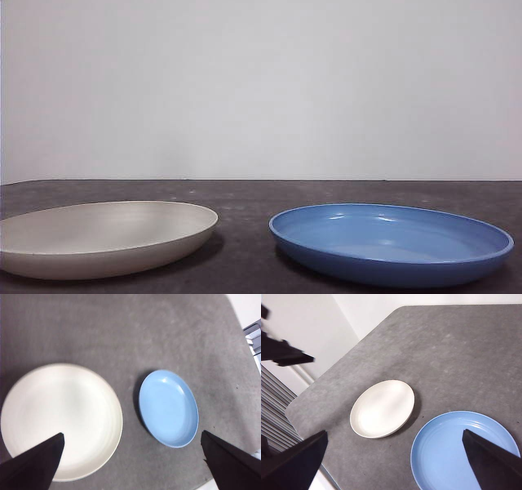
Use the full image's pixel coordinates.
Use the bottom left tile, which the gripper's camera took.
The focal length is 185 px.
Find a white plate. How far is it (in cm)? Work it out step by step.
Position in the image: (61, 420)
Endpoints: (10, 389), (114, 451)
Apparent size = √((114 − 10)² + (451 − 389)²) = 121 px
Real size ≈ 20.5 cm
Distance = focal length × real size ÷ apparent size = 185 × 20.5 ÷ 121 = 31.3 cm
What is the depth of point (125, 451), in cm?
39.2
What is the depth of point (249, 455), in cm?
8.9
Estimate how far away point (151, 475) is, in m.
0.409
